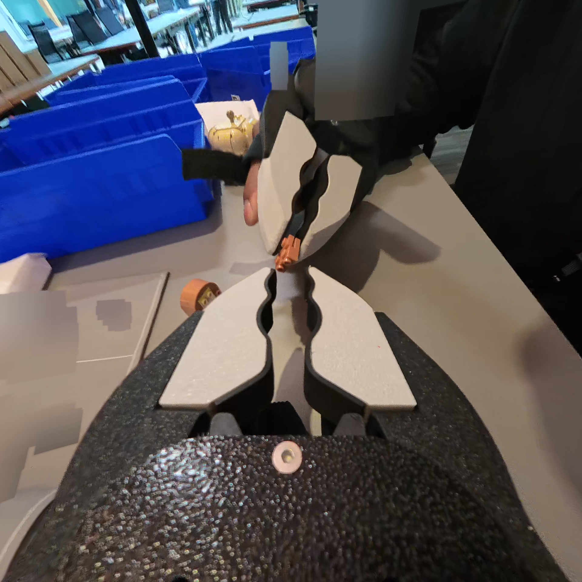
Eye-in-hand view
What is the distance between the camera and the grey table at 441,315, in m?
about 0.192m

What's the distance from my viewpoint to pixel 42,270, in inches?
about 10.7in

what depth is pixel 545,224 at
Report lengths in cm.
about 19.6cm

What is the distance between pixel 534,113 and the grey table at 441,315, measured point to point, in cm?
about 18.0cm

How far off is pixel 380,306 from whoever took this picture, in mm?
about 204mm

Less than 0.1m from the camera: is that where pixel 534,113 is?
no

